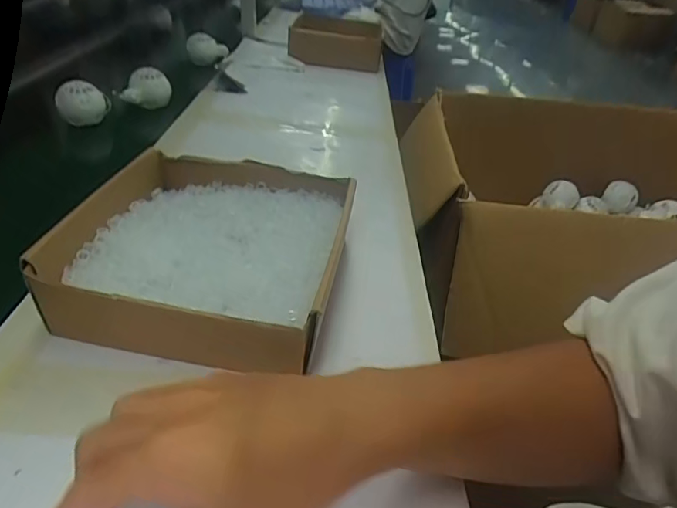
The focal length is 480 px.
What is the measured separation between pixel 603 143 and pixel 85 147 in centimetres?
105.1

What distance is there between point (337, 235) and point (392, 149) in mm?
355

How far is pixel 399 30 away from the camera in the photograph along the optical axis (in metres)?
2.292

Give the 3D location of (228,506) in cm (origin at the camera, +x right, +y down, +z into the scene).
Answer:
(-4.5, 10.4, 19.7)

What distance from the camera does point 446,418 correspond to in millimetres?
249

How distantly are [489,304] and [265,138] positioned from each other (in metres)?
0.392

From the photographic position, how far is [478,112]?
92.5cm

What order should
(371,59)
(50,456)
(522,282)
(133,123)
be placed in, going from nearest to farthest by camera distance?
(50,456) < (522,282) < (133,123) < (371,59)

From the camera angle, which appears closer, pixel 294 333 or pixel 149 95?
pixel 294 333

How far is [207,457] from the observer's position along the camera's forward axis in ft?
0.649

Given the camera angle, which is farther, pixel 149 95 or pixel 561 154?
pixel 561 154

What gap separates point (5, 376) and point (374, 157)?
503 millimetres

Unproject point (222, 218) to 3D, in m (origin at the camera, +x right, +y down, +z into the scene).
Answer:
(-0.107, -0.033, 0.441)

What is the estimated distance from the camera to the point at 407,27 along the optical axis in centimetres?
229.9

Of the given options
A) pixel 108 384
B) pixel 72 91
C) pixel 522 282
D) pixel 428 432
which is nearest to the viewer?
pixel 428 432

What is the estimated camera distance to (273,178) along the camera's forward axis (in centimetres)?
47.2

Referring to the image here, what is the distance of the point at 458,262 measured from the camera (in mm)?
576

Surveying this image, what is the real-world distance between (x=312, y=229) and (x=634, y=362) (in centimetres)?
25.6

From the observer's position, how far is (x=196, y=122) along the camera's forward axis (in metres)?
0.679

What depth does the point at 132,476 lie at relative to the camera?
0.196 metres

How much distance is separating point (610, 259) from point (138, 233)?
1.623ft

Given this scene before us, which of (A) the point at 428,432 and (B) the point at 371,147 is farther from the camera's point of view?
(B) the point at 371,147

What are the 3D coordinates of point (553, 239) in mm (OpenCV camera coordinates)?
(247, -16, 549)
